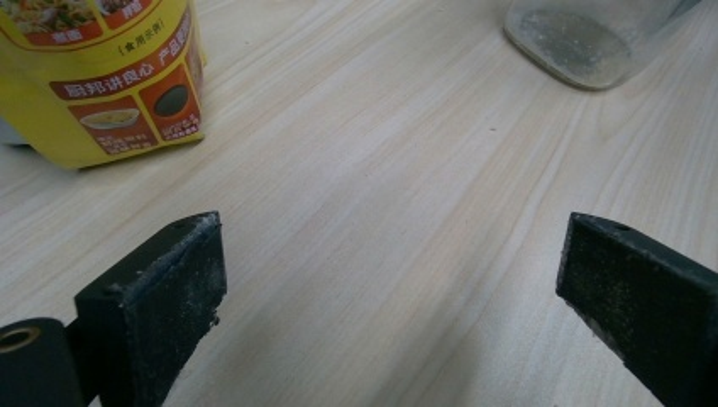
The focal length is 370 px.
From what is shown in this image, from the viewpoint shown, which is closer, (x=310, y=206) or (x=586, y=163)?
(x=310, y=206)

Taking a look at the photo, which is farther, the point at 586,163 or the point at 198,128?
the point at 586,163

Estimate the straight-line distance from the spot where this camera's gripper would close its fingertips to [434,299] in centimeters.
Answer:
3.1

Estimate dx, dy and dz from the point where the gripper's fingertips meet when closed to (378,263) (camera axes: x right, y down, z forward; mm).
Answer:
(-3, 13, 14)

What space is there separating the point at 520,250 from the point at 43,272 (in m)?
0.16

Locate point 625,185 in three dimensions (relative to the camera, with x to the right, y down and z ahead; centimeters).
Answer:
(11.6, -0.8, 15.9)

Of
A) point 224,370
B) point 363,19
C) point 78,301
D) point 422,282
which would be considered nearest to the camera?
point 78,301

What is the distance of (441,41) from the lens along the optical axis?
0.654 feet

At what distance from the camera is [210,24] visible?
18.6 cm

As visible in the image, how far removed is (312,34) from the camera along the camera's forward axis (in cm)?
19.0

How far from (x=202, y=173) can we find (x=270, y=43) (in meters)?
0.08

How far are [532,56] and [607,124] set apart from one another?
5.4 centimetres

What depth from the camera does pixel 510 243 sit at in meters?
0.14

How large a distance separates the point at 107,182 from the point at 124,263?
85 mm

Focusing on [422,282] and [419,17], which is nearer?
[422,282]

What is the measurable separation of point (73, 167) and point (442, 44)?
176mm

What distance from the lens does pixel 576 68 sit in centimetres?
19.5

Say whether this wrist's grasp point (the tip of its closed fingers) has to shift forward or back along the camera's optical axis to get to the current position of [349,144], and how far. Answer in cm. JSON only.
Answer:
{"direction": "forward", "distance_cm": 4.1}

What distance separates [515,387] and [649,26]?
0.19m

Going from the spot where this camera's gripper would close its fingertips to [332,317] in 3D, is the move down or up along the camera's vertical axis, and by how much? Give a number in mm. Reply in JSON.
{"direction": "down", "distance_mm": 29}

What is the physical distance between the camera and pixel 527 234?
140 mm

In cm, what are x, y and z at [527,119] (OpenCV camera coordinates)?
(8.0, -4.0, 17.4)

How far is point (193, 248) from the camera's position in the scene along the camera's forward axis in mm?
76

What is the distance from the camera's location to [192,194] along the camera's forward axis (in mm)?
134

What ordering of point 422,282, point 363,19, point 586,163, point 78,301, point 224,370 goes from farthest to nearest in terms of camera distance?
1. point 363,19
2. point 586,163
3. point 422,282
4. point 224,370
5. point 78,301

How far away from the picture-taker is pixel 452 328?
0.12 metres

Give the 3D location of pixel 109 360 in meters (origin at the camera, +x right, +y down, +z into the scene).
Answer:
(-0.039, 0.025, 0.057)
